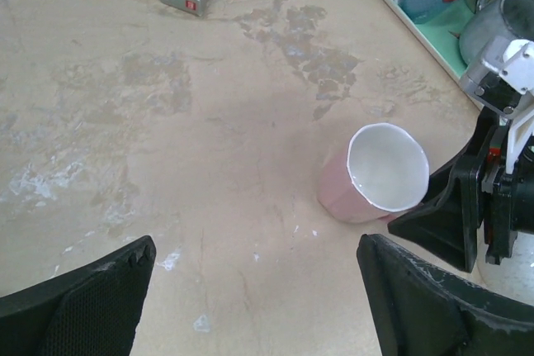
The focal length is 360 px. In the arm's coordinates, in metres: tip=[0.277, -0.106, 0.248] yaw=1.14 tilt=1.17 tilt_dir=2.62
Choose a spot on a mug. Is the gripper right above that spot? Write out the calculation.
Mug: pixel (373, 182)
Spot straight below the gripper: (223, 278)
Gap right in the picture ≈ 0.144 m
Gap up in the picture ≈ 0.094 m
Picture right, in the arm's axes = (cos(yaw), sin(yaw)) = (cos(1.14), sin(1.14)) = (0.418, 0.909)
Picture up, in the arm's axes = (-sin(yaw), cos(yaw)) = (-0.909, 0.418)
Move = gap right × picture right + gap up × picture up = 0.144 × (0.418, 0.909) + 0.094 × (-0.909, 0.418) = (-0.025, 0.170) m
Goal = tip + move = (0.277, -0.106) + (-0.025, 0.170) = (0.252, 0.064) m
Length of the move = √((-0.025)² + 0.170²) = 0.172 m
Lined up (within 0.02 m)? 0.172 ≥ 0.02, so no
